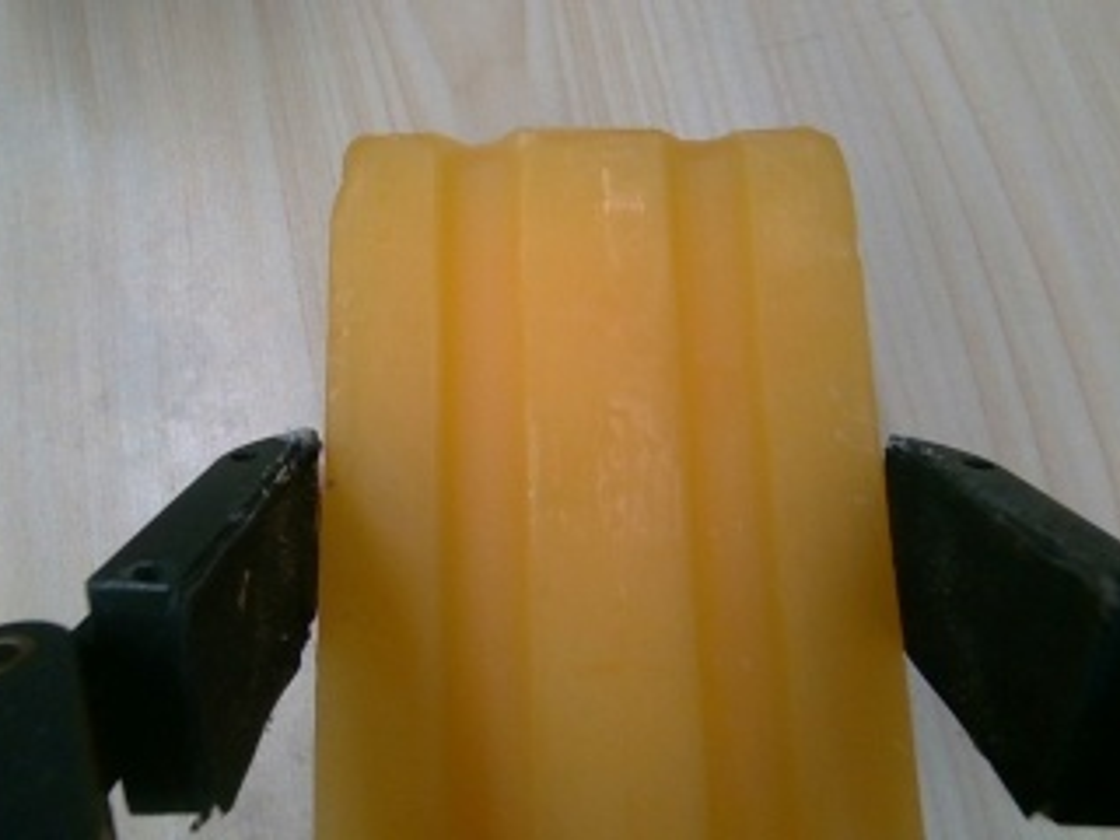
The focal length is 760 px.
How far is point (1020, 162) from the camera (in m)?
0.197
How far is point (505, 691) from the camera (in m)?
0.078
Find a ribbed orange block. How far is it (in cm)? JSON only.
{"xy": [603, 488], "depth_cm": 8.1}
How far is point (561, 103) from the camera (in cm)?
20.1
